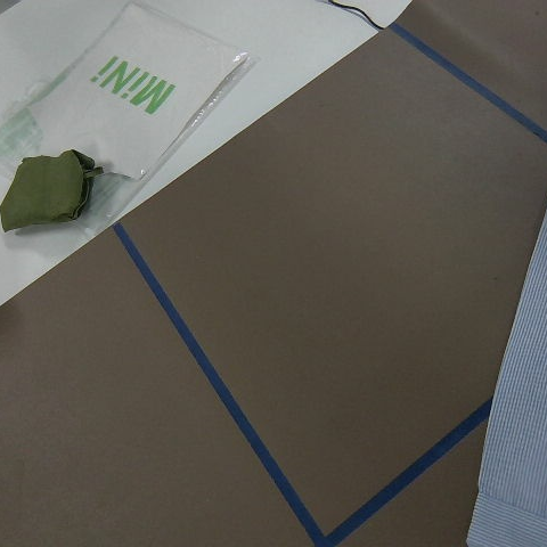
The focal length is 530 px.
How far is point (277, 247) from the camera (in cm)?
53.8
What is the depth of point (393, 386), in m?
0.46
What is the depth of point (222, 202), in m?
0.57
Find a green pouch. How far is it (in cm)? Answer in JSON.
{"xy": [48, 190], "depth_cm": 71.9}
